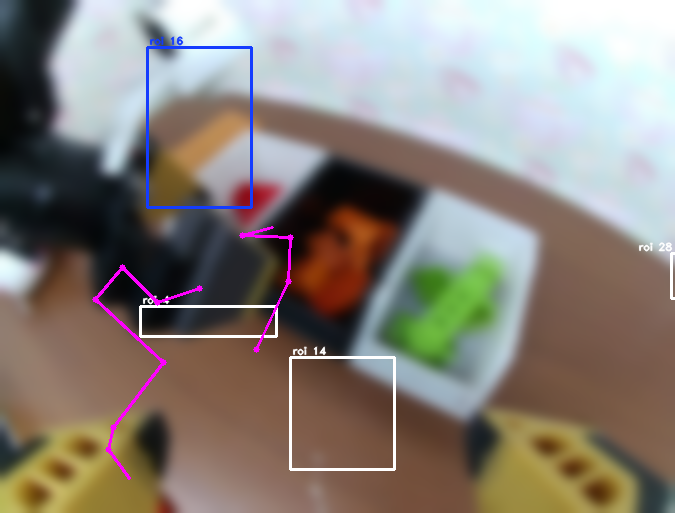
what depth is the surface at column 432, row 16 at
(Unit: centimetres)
38.4 centimetres
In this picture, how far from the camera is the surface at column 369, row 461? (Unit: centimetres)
26.6 centimetres
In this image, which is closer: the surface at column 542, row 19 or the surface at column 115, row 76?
the surface at column 542, row 19
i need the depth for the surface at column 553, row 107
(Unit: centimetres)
38.1 centimetres
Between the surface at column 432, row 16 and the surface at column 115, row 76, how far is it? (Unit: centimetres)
62.8 centimetres
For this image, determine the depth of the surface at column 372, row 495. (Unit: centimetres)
24.7 centimetres
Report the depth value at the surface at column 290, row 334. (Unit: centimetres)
34.4 centimetres
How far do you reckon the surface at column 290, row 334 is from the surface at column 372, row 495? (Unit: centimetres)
17.6 centimetres
